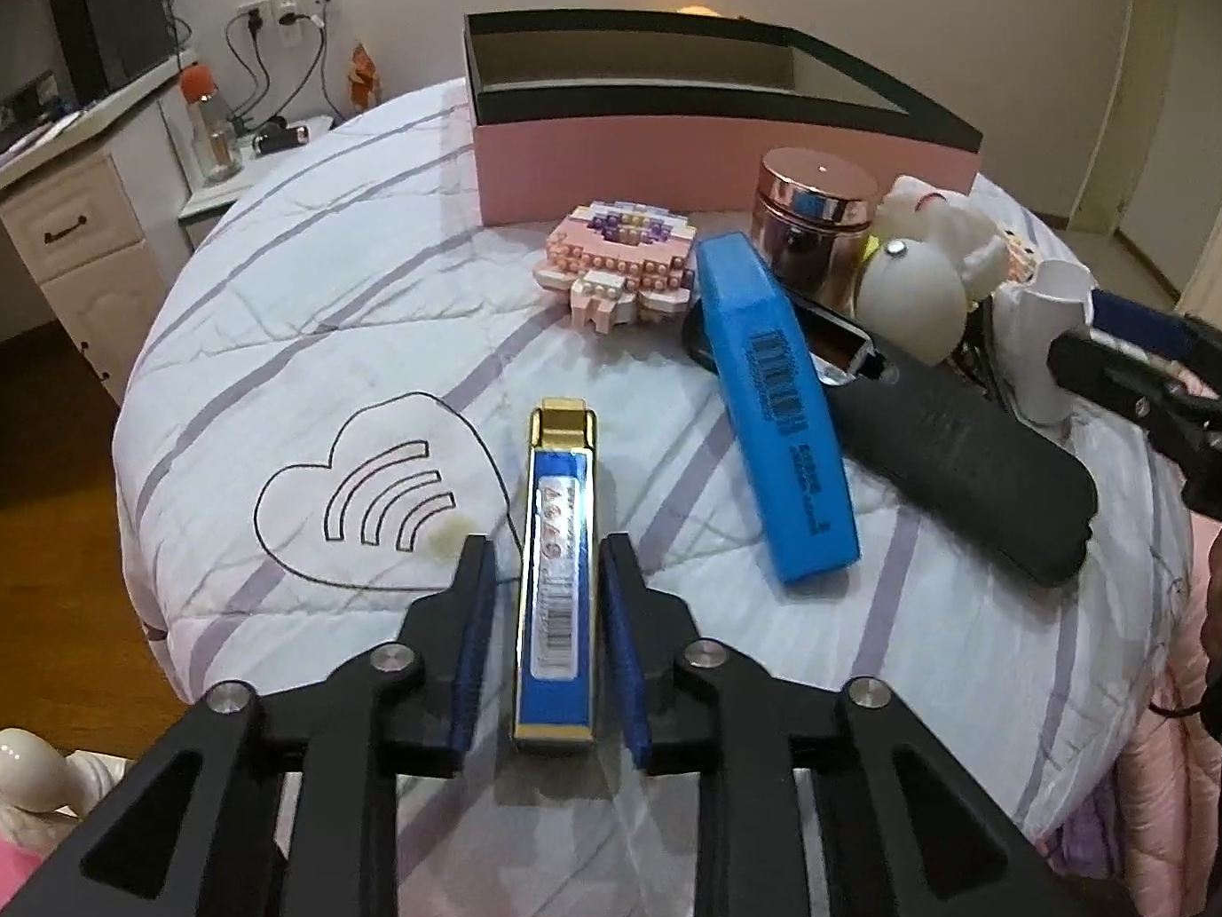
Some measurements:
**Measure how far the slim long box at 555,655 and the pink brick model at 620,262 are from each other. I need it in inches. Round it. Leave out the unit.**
5

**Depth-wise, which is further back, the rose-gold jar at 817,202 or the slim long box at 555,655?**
rose-gold jar

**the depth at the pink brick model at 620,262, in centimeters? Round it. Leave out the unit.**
16

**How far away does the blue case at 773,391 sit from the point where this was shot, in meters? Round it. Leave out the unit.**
0.13

